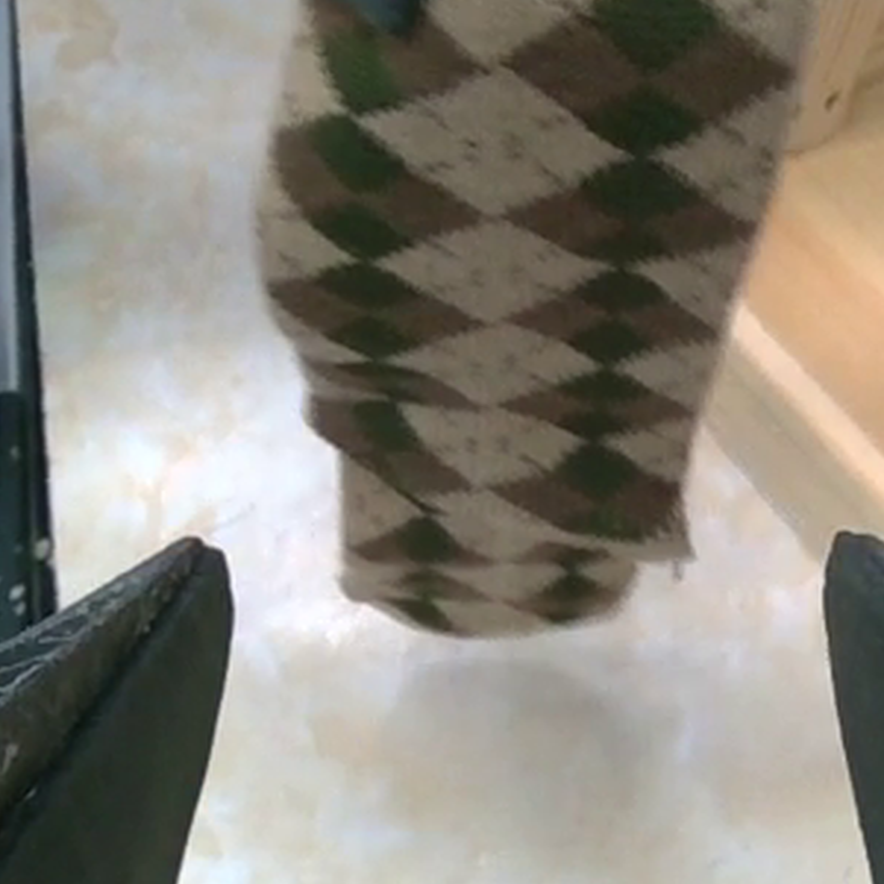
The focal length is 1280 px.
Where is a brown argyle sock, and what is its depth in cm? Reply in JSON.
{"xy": [521, 165], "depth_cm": 16.2}
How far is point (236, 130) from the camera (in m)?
0.54
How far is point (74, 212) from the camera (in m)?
0.51
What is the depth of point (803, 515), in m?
0.43
